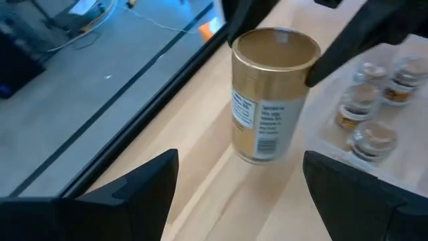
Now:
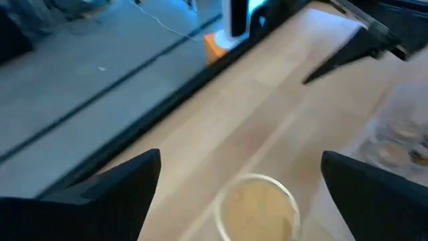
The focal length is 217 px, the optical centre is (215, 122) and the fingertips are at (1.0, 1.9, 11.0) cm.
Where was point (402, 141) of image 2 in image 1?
[376, 80]
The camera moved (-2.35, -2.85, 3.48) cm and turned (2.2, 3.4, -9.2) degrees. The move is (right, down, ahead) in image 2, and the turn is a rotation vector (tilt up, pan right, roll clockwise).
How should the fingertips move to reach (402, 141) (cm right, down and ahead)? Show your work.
Same point in image 1: (376, 80)
Lens distortion: small
Corrected for the turn = (376, 80) rotated by (-2.2, -3.4, 9.2) degrees = (360, 114)
Shift in x = 360 - 402 = -42 px
Pixels from centre = 360 - 215 = 145 px
Depth = (focal length × move right - pixels from centre × move ahead) / shift = (217 × (-2.35) - 145 × 3.48) / (-42) = (-509.95 - 504.6) / (-42) = -1014.55 / (-42) = 24.2 cm
Right of the camera ≈ 21.1 cm
Down from the camera ≈ 2.1 cm
From the fingertips = (right, down, depth) - fingertips = (21.1, 2.1, 24.2) - (1.0, 1.9, 11.0) = (20.1, 0.2, 13.2) cm
Between the fingers? no
